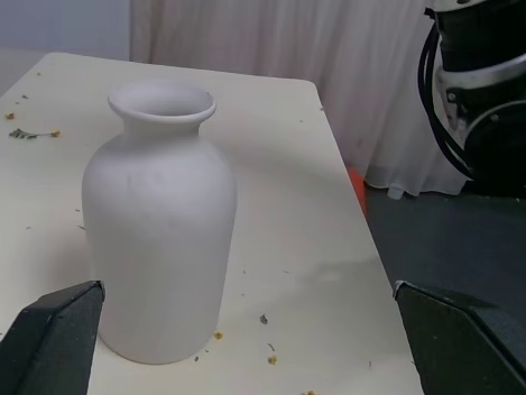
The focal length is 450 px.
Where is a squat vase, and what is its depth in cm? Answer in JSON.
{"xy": [162, 239], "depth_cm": 19.2}
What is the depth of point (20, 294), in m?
0.27
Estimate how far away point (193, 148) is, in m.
0.19
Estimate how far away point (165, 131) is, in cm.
18.1
